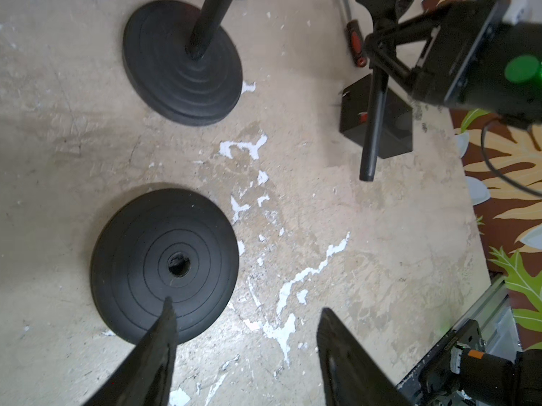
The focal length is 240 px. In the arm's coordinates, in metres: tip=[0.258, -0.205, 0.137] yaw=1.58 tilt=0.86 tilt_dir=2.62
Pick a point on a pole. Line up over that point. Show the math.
Pole: at (373, 124)
Spot straight below the gripper: (181, 288)
Gap right in the image ≈ 0.179 m
Gap up in the image ≈ 0.149 m
Image right, in the arm's axes = (cos(yaw), sin(yaw)) = (cos(1.58), sin(1.58)) = (-0.009, 1.000)
Image up, in the arm's axes = (-sin(yaw), cos(yaw)) = (-1.000, -0.009)
Move = gap right × image right + gap up × image up = 0.179 × (-0.009, 1.000) + 0.149 × (-1.000, -0.009) = (-0.151, 0.178) m
Goal = tip + move = (0.258, -0.205) + (-0.151, 0.178) = (0.107, -0.027) m
Distance to move = √((-0.151)² + 0.178²) = 0.233 m
Lined up before the move (within 0.02 m)? 0.233 ≥ 0.02, so no
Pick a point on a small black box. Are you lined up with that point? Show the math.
Small black box: at (397, 124)
Spot straight below the gripper: (181, 288)
Gap right in the image ≈ 0.271 m
Gap up in the image ≈ 0.182 m
Image right, in the arm's axes = (cos(yaw), sin(yaw)) = (cos(1.58), sin(1.58)) = (-0.009, 1.000)
Image up, in the arm's axes = (-sin(yaw), cos(yaw)) = (-1.000, -0.009)
Move = gap right × image right + gap up × image up = 0.271 × (-0.009, 1.000) + 0.182 × (-1.000, -0.009) = (-0.184, 0.269) m
Goal = tip + move = (0.258, -0.205) + (-0.184, 0.269) = (0.074, 0.064) m
Distance to move = √((-0.184)² + 0.269²) = 0.326 m
Lined up (within 0.02 m)? 0.326 ≥ 0.02, so no
